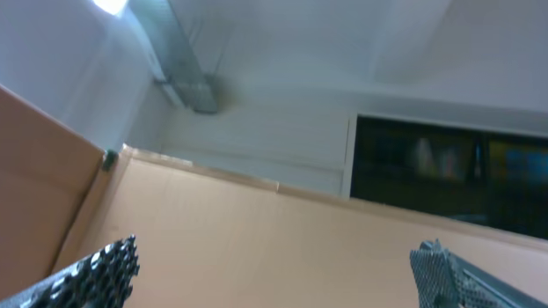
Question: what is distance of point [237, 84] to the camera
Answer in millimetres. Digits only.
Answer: 2681

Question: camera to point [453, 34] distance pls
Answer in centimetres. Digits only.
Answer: 236.5

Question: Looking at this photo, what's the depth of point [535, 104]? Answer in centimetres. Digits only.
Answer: 223.1

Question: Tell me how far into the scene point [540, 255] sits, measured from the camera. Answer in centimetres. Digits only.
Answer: 77.4

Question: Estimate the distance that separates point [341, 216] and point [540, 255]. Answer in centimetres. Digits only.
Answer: 54.6

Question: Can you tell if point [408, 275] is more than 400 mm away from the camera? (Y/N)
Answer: Y

